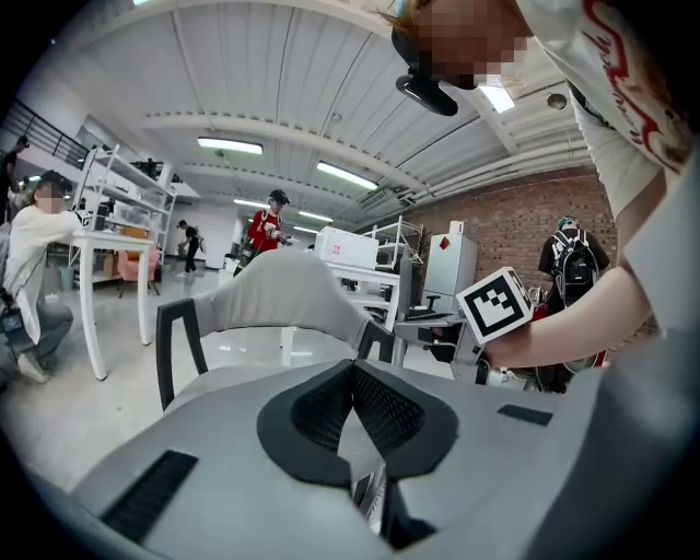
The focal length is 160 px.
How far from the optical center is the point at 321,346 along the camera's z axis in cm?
157.8

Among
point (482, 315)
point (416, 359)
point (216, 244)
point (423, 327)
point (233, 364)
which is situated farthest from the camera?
point (216, 244)

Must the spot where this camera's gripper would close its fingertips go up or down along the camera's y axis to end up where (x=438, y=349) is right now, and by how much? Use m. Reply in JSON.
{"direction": "down", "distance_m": 0.059}

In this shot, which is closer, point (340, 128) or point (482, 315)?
point (482, 315)

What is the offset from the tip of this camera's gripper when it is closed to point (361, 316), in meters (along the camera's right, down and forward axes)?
(0.021, 0.059, 0.354)

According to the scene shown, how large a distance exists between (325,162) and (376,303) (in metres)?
2.685

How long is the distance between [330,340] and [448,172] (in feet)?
11.531

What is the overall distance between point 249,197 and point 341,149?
12.033ft

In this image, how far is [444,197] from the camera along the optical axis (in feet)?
9.233

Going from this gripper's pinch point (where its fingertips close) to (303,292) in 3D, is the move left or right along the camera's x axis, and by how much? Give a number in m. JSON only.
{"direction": "left", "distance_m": 0.172}

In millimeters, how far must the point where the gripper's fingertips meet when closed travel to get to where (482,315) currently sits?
143

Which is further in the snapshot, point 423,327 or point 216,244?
point 216,244

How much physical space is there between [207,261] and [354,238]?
18.530ft

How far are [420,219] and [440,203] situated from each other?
572 millimetres

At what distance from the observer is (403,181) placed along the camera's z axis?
9.581ft

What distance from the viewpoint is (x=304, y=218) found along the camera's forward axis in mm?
5130

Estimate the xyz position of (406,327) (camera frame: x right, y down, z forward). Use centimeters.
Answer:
(8.7, 7.9, 24.6)

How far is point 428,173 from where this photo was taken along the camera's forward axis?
2.759 meters

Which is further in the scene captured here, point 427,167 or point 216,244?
point 216,244

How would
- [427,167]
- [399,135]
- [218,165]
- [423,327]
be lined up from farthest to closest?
[218,165] > [427,167] > [399,135] > [423,327]

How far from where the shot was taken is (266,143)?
240.9 centimetres

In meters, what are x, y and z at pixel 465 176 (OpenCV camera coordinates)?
(1.808, -1.607, 2.048)

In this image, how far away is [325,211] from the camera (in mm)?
5091

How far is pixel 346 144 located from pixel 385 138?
0.702 meters

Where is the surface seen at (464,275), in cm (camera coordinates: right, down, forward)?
(154.3, -3.5, 198.6)

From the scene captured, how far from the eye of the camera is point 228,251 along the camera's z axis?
4.562 m

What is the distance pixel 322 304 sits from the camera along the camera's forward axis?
0.542 meters
